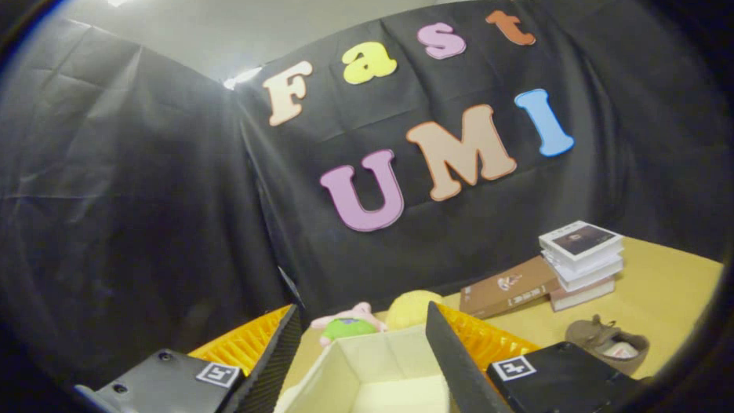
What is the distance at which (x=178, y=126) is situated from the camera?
2.557 feet

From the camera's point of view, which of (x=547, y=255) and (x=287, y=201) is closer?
(x=547, y=255)

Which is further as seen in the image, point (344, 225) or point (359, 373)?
point (344, 225)

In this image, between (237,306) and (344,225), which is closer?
(237,306)

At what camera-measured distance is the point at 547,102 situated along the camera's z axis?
0.807m

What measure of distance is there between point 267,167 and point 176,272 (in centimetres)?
70.3

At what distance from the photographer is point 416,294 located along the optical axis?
0.641 metres

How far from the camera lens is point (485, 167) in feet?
2.972

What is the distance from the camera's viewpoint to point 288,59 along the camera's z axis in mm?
1121

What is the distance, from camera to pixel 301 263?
1.069 meters

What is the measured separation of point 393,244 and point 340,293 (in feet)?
1.135

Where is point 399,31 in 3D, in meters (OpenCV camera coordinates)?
(0.157, -0.961, 0.953)

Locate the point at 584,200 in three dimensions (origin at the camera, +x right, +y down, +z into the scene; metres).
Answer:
(0.896, -0.030, 0.777)

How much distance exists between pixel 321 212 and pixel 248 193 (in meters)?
0.344

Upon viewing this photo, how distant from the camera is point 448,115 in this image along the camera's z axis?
93.2 cm

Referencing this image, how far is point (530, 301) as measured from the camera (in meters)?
0.542

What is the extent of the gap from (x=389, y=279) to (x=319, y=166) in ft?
2.032
